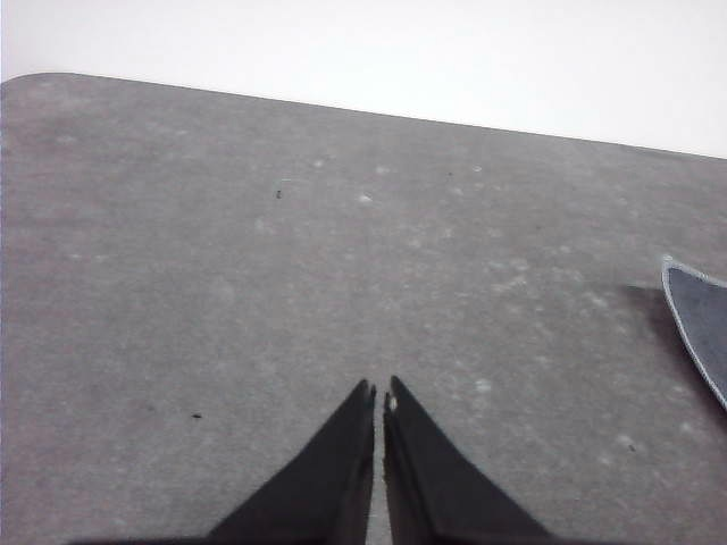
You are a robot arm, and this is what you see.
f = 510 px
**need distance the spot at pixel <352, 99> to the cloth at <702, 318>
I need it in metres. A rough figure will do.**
Roughly 0.50 m in a straight line.

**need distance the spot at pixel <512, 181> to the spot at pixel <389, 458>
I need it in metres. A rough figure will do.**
Roughly 0.51 m in a straight line.

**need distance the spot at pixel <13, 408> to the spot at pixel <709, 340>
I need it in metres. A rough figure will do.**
Roughly 0.42 m in a straight line.

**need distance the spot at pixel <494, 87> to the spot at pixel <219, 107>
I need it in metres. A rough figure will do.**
Roughly 0.36 m in a straight line.

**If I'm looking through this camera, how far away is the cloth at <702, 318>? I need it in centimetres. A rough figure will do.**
Approximately 38 cm.

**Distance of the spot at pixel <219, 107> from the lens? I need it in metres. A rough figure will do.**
0.63 m, roughly.

